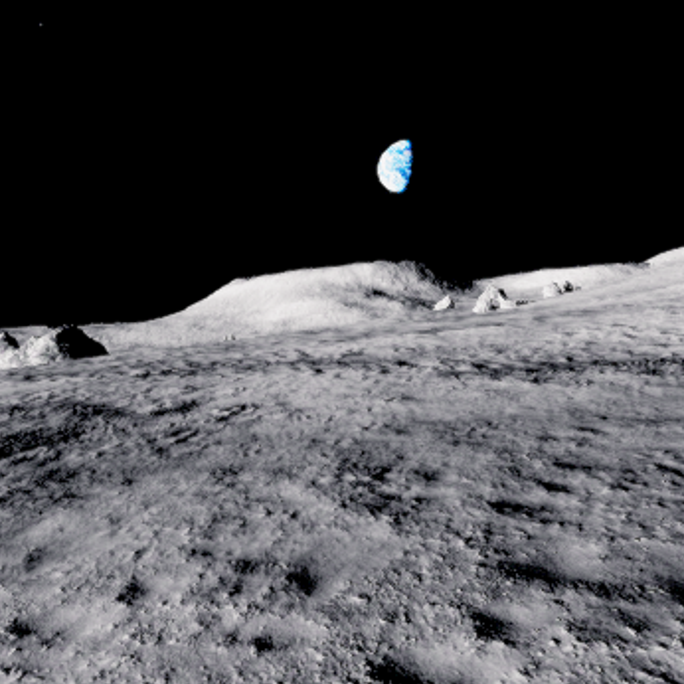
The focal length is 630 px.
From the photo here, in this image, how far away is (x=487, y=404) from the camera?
57.5ft

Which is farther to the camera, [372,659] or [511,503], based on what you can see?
[511,503]

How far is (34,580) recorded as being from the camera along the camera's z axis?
8.58m

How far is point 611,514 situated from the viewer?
8.07m

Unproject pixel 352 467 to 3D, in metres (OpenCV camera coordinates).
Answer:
(0.27, 2.30, 12.24)

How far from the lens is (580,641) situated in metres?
5.39

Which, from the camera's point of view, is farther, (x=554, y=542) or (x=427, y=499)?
(x=427, y=499)

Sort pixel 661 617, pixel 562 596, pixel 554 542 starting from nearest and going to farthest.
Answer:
pixel 661 617 → pixel 562 596 → pixel 554 542

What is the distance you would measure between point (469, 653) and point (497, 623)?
0.52 m

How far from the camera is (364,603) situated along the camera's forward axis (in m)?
6.64

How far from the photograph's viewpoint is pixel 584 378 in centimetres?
2031

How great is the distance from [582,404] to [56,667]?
42.5 ft

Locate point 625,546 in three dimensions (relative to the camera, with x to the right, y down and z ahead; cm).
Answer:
(320, 227, 708)

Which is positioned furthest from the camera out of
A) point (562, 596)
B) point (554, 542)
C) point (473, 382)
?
point (473, 382)

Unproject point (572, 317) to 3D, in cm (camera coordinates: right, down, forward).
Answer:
(1773, -191, 4686)

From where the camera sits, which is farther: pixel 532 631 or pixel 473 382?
pixel 473 382

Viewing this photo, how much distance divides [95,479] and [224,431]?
4460 millimetres

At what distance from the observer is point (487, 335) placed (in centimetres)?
4347

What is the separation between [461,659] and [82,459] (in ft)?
42.8

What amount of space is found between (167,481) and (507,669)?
9.06m

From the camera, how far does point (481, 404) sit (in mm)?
17631

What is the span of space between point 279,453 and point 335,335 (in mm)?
63954

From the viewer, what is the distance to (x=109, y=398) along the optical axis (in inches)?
1227
